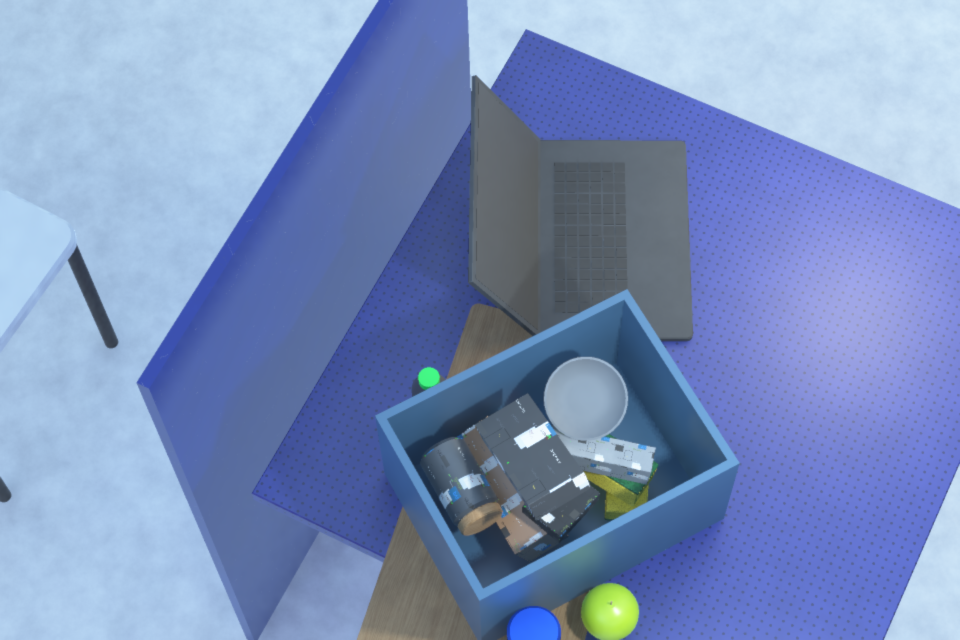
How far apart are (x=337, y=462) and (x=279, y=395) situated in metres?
0.340

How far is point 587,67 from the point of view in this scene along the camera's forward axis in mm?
3191

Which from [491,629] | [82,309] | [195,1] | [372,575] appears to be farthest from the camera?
[195,1]

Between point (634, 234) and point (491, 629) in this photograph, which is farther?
point (634, 234)

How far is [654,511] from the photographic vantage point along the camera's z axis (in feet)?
8.666

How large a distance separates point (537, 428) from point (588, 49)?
1773 millimetres

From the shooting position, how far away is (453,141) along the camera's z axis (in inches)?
139.56

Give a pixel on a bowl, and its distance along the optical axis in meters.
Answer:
(586,398), 2.779 meters

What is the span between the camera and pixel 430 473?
9.066 ft

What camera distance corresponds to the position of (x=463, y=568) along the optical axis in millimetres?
2596

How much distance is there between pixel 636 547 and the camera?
108.08 inches

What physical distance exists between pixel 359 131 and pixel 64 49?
152.5cm

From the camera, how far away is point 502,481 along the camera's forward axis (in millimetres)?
2793

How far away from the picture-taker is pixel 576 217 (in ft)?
10.026

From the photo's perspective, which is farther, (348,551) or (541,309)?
(348,551)

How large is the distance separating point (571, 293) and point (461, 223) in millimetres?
214

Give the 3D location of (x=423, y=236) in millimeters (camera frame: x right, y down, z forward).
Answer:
(-88, -130, 3062)

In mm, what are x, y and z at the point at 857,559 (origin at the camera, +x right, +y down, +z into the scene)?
(542, 344, 2824)

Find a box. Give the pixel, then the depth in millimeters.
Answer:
(532,456), 2668 millimeters
